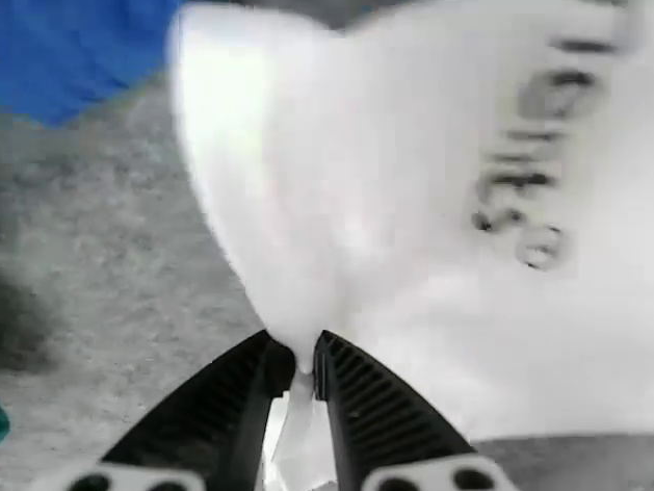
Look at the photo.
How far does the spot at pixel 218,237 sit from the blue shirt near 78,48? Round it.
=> 5 centimeters
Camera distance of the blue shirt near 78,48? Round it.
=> 8 centimeters
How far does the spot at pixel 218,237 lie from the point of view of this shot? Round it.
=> 12 centimeters
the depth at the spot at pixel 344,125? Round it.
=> 10 centimeters
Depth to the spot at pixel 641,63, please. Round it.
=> 9 centimeters
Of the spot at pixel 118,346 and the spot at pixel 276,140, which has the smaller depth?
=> The spot at pixel 276,140
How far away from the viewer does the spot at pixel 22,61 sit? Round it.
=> 8 centimeters
